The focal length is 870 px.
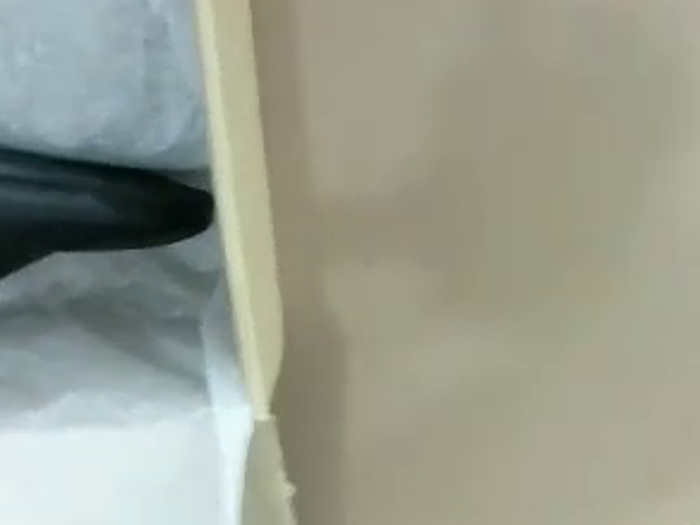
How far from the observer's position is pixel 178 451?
0.295 metres

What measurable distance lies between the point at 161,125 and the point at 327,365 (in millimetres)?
159

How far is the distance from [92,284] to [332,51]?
145 millimetres

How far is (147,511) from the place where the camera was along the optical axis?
0.321 meters

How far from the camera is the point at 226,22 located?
11.42 inches

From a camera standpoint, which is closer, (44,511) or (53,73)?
(53,73)

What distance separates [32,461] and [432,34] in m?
0.246

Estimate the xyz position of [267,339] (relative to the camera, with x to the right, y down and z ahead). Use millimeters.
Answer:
(-30, 28, 318)

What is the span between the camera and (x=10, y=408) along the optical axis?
0.954ft

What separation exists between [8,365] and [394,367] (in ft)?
0.602

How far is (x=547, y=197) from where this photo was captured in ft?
1.303

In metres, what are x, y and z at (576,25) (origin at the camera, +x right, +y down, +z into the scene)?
(0.103, -0.109, 0.380)

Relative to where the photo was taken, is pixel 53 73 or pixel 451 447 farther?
pixel 451 447

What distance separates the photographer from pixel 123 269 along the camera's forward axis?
35.3 cm

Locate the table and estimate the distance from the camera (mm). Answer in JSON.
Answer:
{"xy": [619, 173], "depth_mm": 395}

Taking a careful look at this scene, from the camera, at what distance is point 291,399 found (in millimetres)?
416

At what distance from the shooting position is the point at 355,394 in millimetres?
417

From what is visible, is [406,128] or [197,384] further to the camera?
[406,128]
